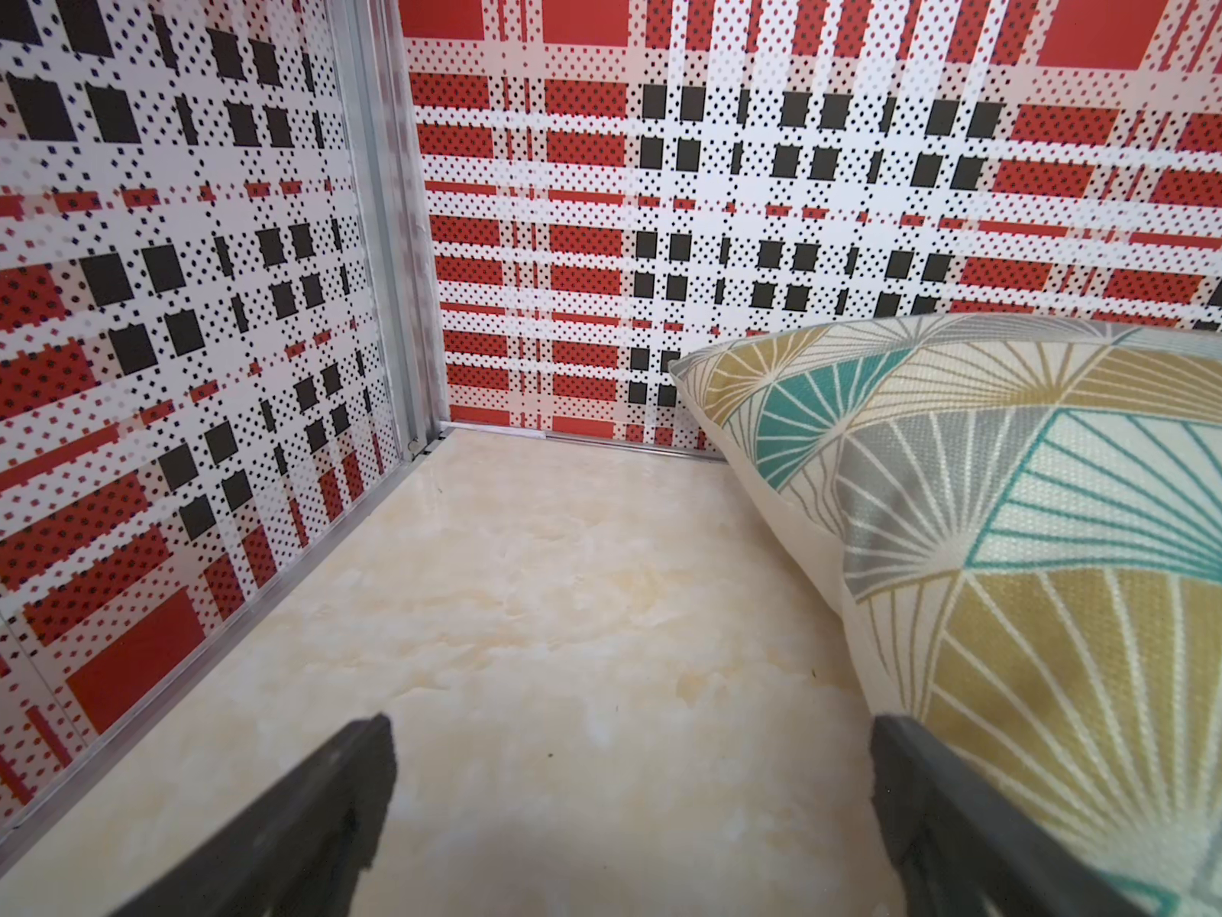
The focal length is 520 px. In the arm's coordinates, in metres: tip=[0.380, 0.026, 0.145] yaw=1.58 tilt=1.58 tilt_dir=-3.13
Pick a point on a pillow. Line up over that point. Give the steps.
Pillow: at (1055, 501)
Where the gripper would land: below the picture
Gap right in the picture ≈ 0.135 m
Gap up in the picture ≈ 0.076 m
Picture right, in the arm's axes = (cos(yaw), sin(yaw)) = (cos(1.58), sin(1.58)) = (-0.009, 1.000)
Picture up, in the arm's axes = (-sin(yaw), cos(yaw)) = (-1.000, -0.009)
Move = gap right * picture right + gap up * picture up = 0.135 * (-0.009, 1.000) + 0.076 * (-1.000, -0.009) = (-0.077, 0.134) m
Target = tip + move = (0.380, 0.026) + (-0.077, 0.134) = (0.303, 0.160) m
Distance to move = sqrt((-0.077)^2 + 0.134^2) = 0.155 m
Lined up already (within 0.02 m)? 0.155 >= 0.02, so no
